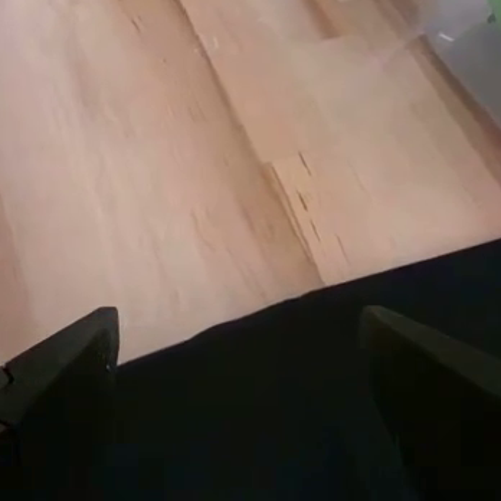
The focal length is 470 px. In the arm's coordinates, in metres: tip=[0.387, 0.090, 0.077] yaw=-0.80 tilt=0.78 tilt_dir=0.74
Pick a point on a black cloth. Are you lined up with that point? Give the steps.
Black cloth: at (251, 423)
Where the gripper would land, going straight down: (227, 377)
Error right in the picture ≈ 0.009 m
Error up in the picture ≈ -0.017 m
Picture right, in the arm's axes = (cos(yaw), sin(yaw)) = (cos(-0.80), sin(-0.80)) = (0.697, -0.717)
Picture up, in the arm's axes = (-sin(yaw), cos(yaw)) = (0.717, 0.697)
Move = error right × picture right + error up × picture up = 0.009 × (0.697, -0.717) + (-0.017) × (0.717, 0.697) = (-0.006, -0.018) m
Goal = tip + move = (0.387, 0.090) + (-0.006, -0.018) = (0.381, 0.072) m
Distance to move = √((-0.006)² + (-0.018)²) = 0.019 m
Lined up (within 0.02 m)? 0.019 < 0.02, so yes
